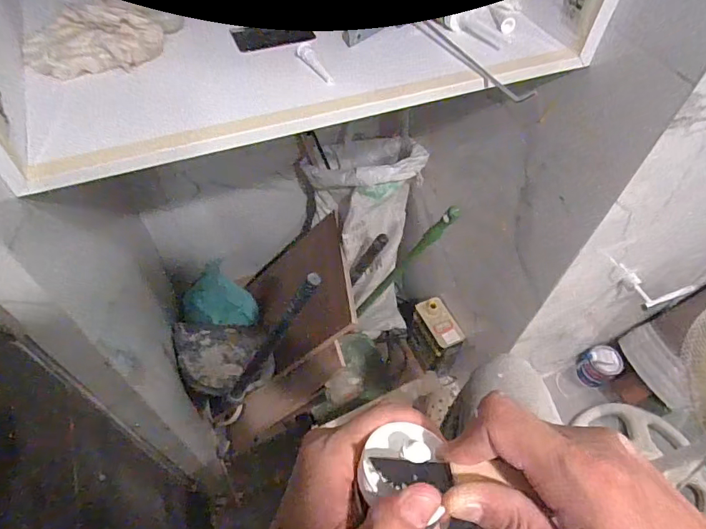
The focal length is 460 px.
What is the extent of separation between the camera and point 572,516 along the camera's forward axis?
0.18 m

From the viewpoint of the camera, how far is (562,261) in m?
0.90

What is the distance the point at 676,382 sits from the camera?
145.0 centimetres

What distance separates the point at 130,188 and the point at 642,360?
5.536 ft

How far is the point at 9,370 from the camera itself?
513mm

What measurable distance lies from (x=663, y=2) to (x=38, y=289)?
82.8cm

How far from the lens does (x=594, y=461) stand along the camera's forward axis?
0.18 metres

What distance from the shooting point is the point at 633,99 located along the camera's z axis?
66.6 cm

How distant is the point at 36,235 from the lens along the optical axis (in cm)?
51.9

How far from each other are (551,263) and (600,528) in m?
0.82

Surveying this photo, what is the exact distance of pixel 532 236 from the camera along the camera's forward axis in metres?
0.95

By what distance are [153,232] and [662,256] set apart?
1.42m

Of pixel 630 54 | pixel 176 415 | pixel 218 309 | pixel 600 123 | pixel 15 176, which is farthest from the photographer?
pixel 218 309

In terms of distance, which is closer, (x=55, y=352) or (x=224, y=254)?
(x=55, y=352)

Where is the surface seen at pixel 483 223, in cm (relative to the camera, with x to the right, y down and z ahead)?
(37.2, -11.6, 131.0)

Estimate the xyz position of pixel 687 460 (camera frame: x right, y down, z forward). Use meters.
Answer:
(1.048, 0.615, 1.437)

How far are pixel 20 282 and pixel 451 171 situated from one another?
107.4 centimetres

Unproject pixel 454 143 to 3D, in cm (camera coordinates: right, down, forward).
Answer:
(28.0, -33.6, 127.3)

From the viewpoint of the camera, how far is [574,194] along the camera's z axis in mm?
821

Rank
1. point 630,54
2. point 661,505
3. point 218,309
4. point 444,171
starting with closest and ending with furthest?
point 661,505, point 630,54, point 444,171, point 218,309

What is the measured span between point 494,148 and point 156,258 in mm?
1077

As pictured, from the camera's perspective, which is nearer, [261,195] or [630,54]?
[630,54]

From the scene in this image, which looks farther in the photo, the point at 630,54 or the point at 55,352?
the point at 630,54
